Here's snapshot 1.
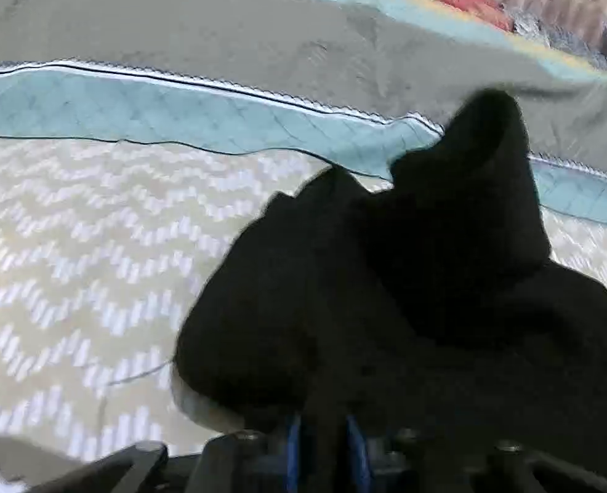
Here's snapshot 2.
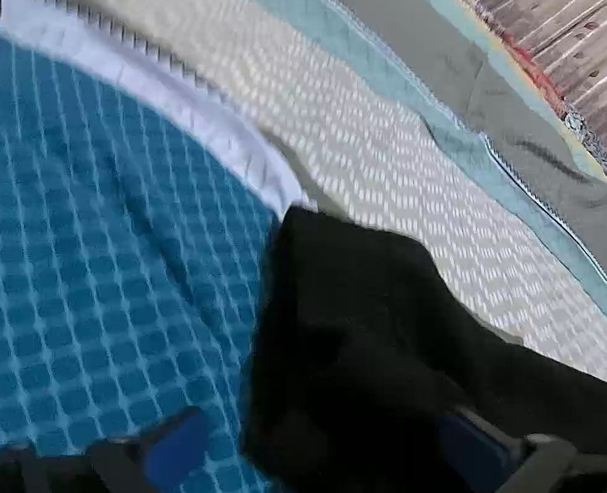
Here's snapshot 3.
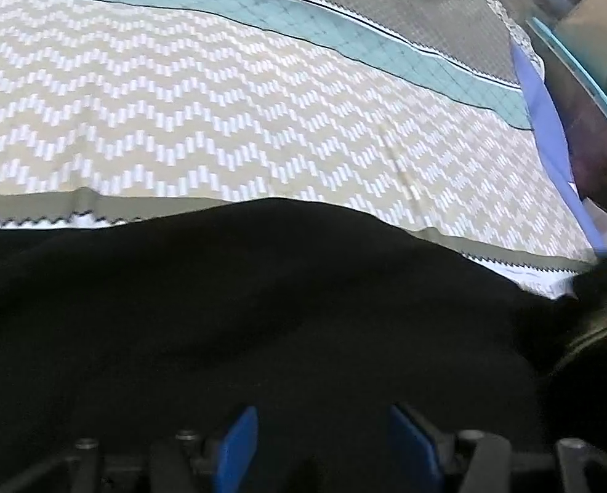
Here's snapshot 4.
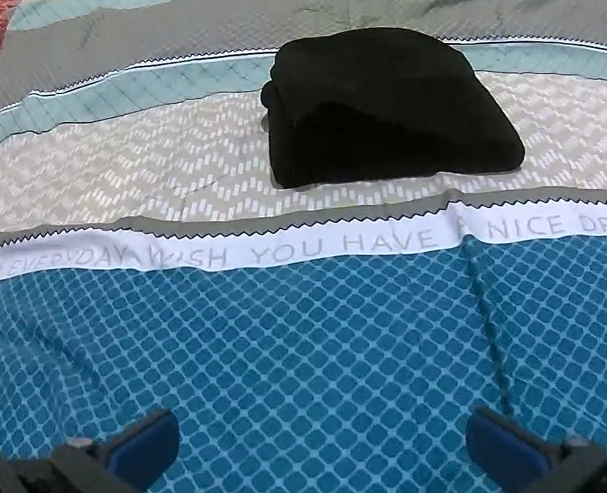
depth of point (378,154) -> 14.1 inches
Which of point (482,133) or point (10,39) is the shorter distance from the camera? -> point (482,133)
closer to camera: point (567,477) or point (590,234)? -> point (567,477)
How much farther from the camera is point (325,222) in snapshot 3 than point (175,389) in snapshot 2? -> 2.8 inches
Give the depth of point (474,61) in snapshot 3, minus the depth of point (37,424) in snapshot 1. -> 17.7 inches
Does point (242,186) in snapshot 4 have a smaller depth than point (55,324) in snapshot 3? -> no
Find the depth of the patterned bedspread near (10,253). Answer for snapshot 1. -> 8.1 inches
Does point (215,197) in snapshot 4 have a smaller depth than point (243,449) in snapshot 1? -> no
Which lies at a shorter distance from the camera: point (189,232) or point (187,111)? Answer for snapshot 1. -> point (189,232)
